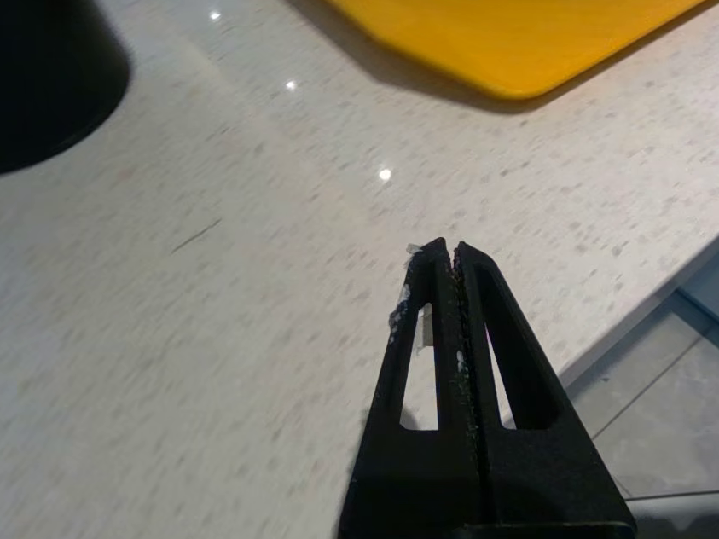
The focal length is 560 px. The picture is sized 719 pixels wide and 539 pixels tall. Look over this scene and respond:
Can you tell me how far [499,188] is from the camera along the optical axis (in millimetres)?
260

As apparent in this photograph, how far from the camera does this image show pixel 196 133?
30.0 centimetres

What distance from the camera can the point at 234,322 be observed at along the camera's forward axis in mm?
233

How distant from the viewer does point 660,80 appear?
0.289 metres

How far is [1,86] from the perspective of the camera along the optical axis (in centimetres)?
27.2

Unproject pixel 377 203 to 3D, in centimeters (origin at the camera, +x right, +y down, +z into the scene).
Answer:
(0.9, -3.1, 26.1)

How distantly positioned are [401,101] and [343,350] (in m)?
0.147

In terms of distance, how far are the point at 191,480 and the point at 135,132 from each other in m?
0.190

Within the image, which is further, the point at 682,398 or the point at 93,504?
the point at 682,398

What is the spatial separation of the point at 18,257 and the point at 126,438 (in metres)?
0.110

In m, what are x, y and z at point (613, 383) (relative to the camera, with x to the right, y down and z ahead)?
(0.497, 0.222, 1.047)

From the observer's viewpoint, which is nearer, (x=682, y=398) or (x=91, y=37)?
(x=91, y=37)

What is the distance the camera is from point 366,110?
0.298 m

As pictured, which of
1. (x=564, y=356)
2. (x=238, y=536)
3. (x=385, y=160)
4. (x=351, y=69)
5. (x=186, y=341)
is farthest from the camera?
(x=351, y=69)

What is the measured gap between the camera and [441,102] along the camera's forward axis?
0.295m

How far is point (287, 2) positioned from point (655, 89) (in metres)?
0.229

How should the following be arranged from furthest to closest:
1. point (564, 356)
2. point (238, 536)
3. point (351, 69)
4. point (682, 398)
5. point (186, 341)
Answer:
point (682, 398) → point (351, 69) → point (186, 341) → point (564, 356) → point (238, 536)

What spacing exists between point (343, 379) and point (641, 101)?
21.3 centimetres

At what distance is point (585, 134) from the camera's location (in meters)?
0.273

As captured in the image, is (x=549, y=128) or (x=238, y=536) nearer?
(x=238, y=536)

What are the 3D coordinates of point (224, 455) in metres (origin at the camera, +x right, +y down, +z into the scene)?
(-0.048, 0.067, 0.203)

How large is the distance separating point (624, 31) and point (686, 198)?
0.121 metres

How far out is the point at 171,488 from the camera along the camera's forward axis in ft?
0.650
